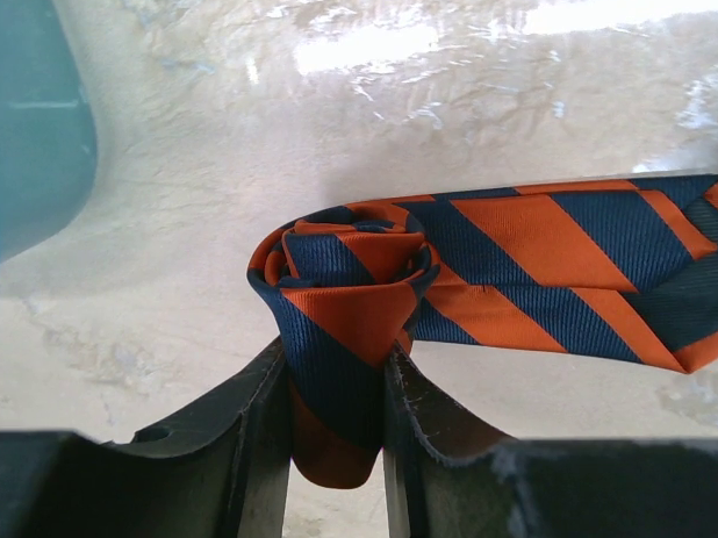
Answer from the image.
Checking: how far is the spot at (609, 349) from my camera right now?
In camera coordinates, the spot at (609, 349) has a depth of 16 centimetres.
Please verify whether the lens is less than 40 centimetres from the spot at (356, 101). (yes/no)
yes
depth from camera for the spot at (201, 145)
In camera coordinates, the spot at (201, 145) has a depth of 19 centimetres.
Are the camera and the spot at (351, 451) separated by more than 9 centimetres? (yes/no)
yes
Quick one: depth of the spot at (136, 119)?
From the lens, the spot at (136, 119) is about 20 centimetres away.
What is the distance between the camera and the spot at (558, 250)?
The estimated depth of the spot at (558, 250) from the camera is 15 centimetres.
